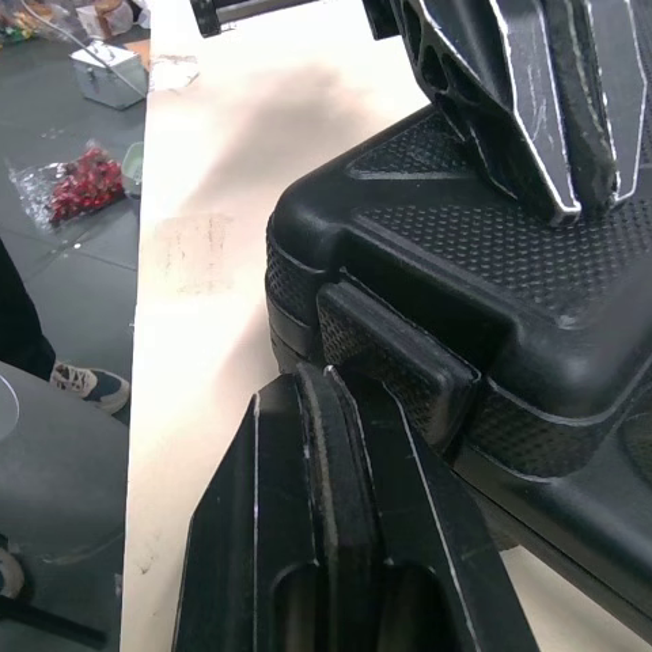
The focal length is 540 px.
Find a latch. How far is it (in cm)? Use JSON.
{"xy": [394, 357], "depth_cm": 8.4}
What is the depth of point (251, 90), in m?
0.28
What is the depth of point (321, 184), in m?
0.10
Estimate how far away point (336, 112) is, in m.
0.26
